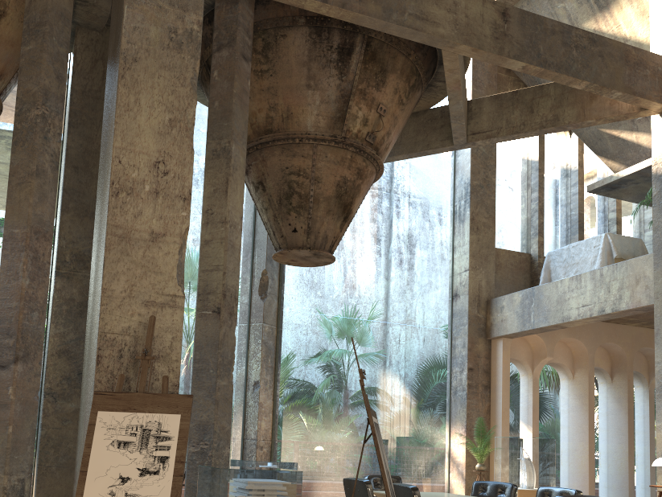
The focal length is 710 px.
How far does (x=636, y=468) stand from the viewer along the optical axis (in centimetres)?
4992

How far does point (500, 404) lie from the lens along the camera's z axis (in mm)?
12268

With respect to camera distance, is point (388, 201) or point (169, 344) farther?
point (388, 201)

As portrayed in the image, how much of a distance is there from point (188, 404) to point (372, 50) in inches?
215

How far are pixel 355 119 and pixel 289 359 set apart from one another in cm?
4113

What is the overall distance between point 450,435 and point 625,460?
352 centimetres

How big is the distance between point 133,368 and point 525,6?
11.1m

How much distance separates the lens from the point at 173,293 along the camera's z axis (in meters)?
5.38

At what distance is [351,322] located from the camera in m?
50.8

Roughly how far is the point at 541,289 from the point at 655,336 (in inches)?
111

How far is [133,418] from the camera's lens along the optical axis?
462cm

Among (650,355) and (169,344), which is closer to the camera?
(169,344)

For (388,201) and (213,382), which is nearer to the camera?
(213,382)

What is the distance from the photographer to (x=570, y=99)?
33.3 ft

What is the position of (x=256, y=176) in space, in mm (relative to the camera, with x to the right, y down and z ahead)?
(-944, -886, 9103)

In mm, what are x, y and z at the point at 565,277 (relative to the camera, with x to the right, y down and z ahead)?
(3958, 500, 12192)

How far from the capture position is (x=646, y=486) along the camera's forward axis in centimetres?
1378

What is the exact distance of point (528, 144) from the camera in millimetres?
14486

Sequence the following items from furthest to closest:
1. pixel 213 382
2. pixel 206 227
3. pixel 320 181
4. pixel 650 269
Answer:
pixel 650 269
pixel 320 181
pixel 206 227
pixel 213 382

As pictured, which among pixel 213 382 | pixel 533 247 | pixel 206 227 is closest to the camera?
pixel 213 382

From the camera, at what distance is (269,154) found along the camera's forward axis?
888 centimetres

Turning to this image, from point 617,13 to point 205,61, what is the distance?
23.2 ft

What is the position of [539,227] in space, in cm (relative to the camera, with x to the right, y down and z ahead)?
(392, -37, 1377)
